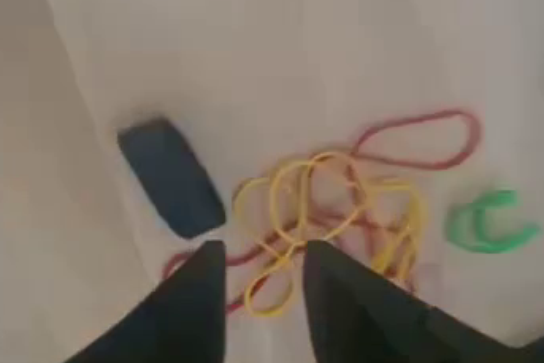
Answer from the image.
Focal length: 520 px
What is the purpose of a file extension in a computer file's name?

A file extension indicates the format of the file, which helps the computer determine which program should open it.

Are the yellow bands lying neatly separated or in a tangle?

The yellow bands are lying in a loose tangle.

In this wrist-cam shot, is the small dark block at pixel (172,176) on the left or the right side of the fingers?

left

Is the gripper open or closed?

Open

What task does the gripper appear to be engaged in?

Possibly picking up rubber bands

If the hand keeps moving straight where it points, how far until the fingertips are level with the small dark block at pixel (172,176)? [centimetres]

10 centimeters

